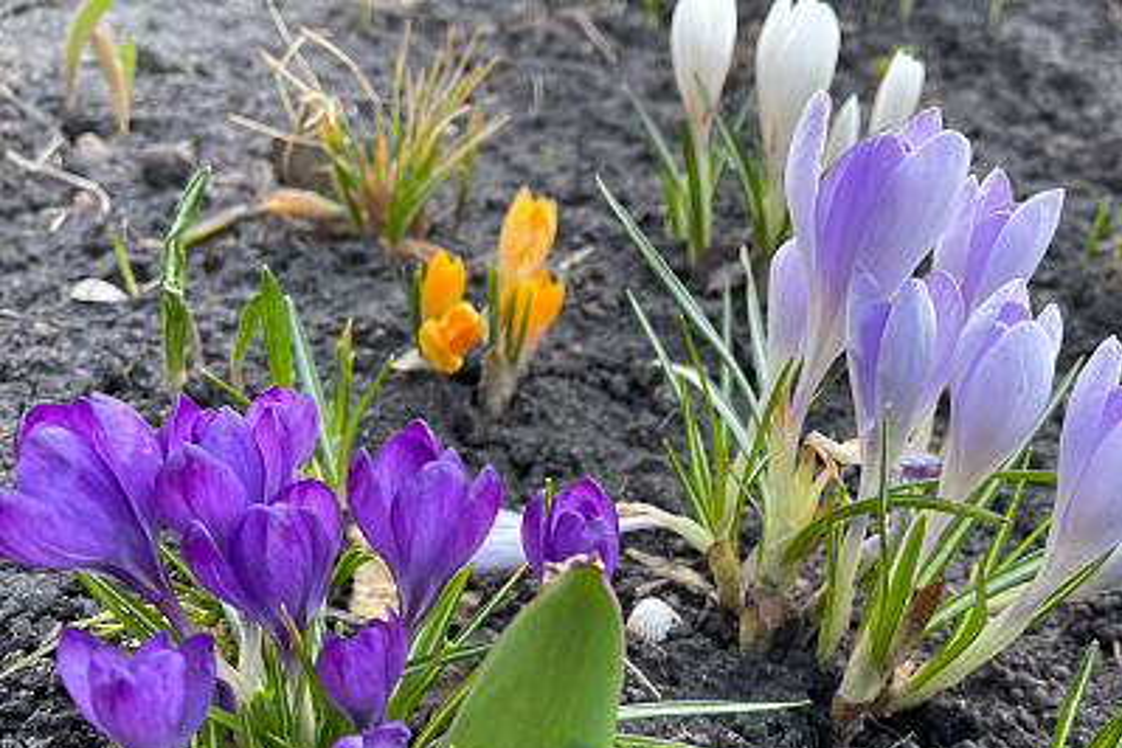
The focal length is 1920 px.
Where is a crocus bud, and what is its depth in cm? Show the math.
Pixel: (420, 513)
Edges: (411, 423), (423, 620)
Size in pixels = sqrt((423 - 411)**2 + (620 - 423)**2) = 197 px
Physical size ~ 4.5 cm
Distance from the camera = focal length * physical size / size in pixels = 1920 * 4.5 / 197 = 43.9 cm
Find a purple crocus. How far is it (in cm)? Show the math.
Pixel: (864, 220)
Edges: (791, 426), (923, 113)
Size in pixels = sqrt((923 - 791)**2 + (426 - 113)**2) = 340 px
Physical size ~ 8.4 cm
Distance from the camera = focal length * physical size / size in pixels = 1920 * 8.4 / 340 = 47.4 cm
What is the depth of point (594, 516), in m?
0.441
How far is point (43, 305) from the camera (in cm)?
68.0
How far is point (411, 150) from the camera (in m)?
0.711
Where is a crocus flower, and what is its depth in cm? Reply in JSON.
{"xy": [1109, 485], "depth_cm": 46.2}
